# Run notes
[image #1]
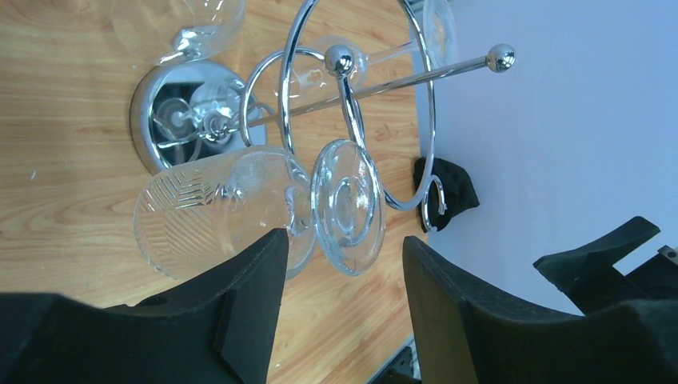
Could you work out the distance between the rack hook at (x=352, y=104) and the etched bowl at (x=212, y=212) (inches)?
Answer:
3.2
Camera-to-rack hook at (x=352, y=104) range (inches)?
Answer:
6.2
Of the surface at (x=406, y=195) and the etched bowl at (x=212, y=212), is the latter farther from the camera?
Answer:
no
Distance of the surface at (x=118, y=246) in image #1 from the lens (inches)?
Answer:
11.9
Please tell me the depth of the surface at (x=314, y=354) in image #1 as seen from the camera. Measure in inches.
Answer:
19.6
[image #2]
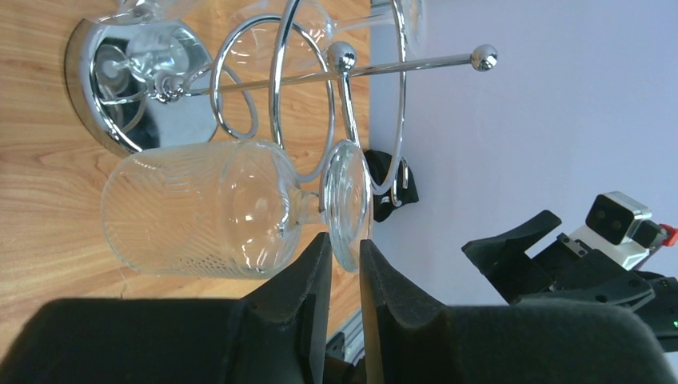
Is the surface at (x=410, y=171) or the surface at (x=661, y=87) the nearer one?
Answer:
surface at (x=661, y=87)
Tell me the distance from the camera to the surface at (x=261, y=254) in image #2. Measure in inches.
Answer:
5.8
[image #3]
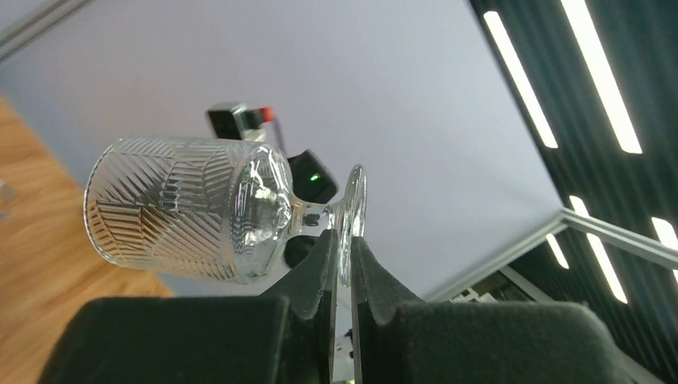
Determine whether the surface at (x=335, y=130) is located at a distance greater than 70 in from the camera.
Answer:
no
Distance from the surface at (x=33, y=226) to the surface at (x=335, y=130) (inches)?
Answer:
23.3
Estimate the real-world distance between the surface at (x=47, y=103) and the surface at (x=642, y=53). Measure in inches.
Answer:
93.7
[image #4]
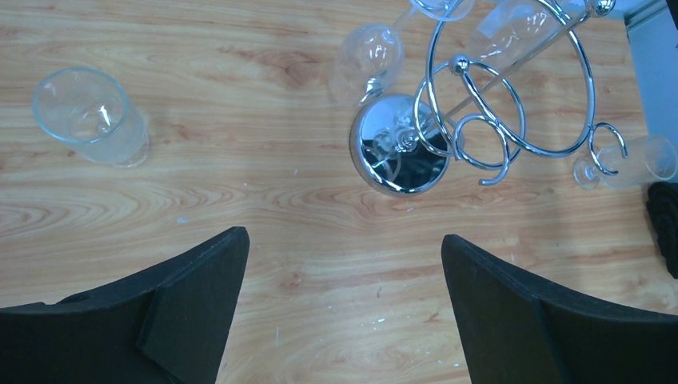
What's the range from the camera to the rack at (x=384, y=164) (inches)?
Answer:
18.0
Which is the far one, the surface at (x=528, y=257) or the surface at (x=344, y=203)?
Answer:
surface at (x=528, y=257)
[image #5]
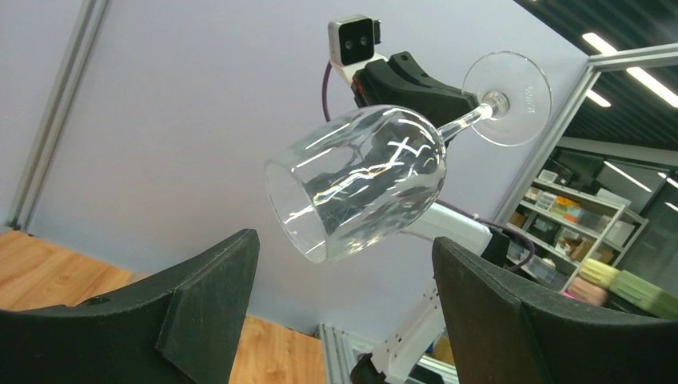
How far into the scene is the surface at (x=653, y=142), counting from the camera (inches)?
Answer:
149.8
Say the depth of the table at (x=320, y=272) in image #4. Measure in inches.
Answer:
16.9
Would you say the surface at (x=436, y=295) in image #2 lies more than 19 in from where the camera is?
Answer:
yes
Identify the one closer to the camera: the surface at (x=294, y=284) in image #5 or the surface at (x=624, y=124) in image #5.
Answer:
surface at (x=294, y=284) in image #5
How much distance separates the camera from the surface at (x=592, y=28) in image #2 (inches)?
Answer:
25.4
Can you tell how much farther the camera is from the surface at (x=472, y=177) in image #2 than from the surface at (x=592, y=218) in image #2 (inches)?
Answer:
16.5
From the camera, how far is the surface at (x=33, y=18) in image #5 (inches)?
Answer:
22.2
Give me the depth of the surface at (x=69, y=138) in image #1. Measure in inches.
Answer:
10.9
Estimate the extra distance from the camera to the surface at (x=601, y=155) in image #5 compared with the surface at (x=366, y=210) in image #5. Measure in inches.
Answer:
163.8
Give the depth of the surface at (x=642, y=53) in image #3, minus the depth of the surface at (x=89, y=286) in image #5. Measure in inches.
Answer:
41.1
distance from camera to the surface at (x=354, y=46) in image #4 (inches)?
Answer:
13.6
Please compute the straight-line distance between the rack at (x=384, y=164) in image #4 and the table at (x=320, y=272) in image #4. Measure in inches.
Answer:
6.4
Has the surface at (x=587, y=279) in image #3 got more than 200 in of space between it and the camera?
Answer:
no
